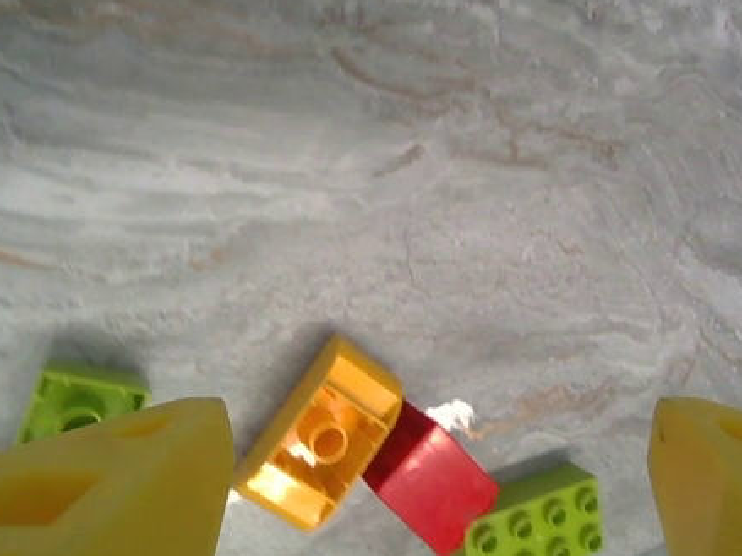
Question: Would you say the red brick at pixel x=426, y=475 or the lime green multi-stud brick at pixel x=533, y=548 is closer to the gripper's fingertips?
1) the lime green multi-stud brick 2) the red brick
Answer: 2)

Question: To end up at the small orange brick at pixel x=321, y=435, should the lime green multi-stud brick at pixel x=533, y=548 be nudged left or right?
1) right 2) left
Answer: 2)

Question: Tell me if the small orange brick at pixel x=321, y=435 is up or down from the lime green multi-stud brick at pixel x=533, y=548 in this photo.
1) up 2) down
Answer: 1)

